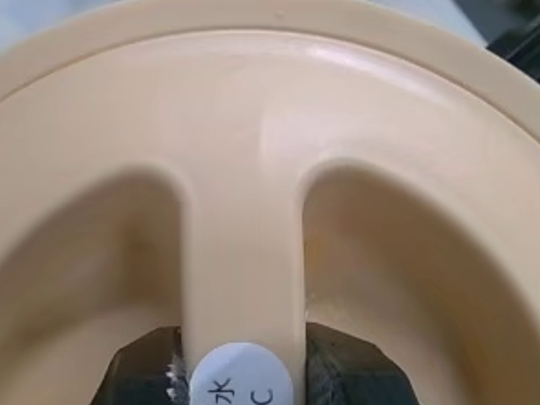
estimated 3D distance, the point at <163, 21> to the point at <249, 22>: 0.5 inches.
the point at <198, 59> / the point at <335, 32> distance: 0.8 inches.
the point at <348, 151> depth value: 4.0 inches.
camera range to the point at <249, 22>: 4.3 inches.
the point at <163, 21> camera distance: 4.2 inches.
